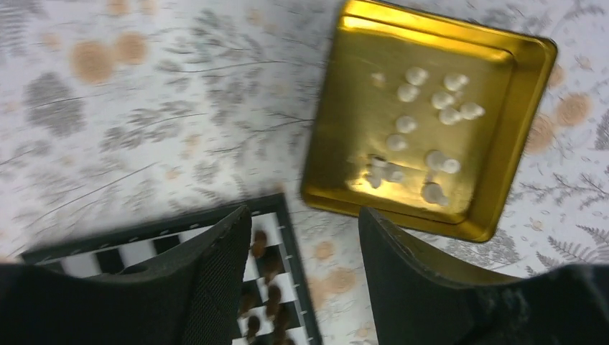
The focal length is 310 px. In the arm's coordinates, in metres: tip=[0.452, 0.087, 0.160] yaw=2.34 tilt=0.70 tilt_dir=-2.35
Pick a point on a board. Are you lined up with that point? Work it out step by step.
Board: pixel (92, 256)
Spot straight below the gripper: (311, 167)
Gap right in the image ≈ -0.223 m
Gap up in the image ≈ -0.088 m
Image right, in the arm's axes = (cos(yaw), sin(yaw)) = (cos(2.34), sin(2.34)) = (-0.696, 0.718)
Image up, in the arm's axes = (-sin(yaw), cos(yaw)) = (-0.718, -0.696)
Move = gap right * image right + gap up * image up = -0.223 * (-0.696, 0.718) + (-0.088) * (-0.718, -0.696) = (0.218, -0.099) m
New position = tip + move = (0.452, 0.087) + (0.218, -0.099) = (0.670, -0.012) m
Distance to move = sqrt(0.218^2 + (-0.099)^2) = 0.239 m
Lined up (within 0.02 m)? 0.239 >= 0.02, so no
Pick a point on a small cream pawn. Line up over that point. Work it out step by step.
Small cream pawn: pixel (408, 91)
Spot straight below the gripper: (311, 167)
Gap right in the image ≈ 0.090 m
Gap up in the image ≈ 0.070 m
Image right, in the arm's axes = (cos(yaw), sin(yaw)) = (cos(2.34), sin(2.34)) = (-0.696, 0.718)
Image up, in the arm's axes = (-sin(yaw), cos(yaw)) = (-0.718, -0.696)
Move = gap right * image right + gap up * image up = 0.090 * (-0.696, 0.718) + 0.070 * (-0.718, -0.696) = (-0.113, 0.016) m
New position = tip + move = (0.452, 0.087) + (-0.113, 0.016) = (0.339, 0.103) m
Distance to move = sqrt((-0.113)^2 + 0.016^2) = 0.114 m
Lined up before moving (within 0.02 m)? 0.114 >= 0.02, so no
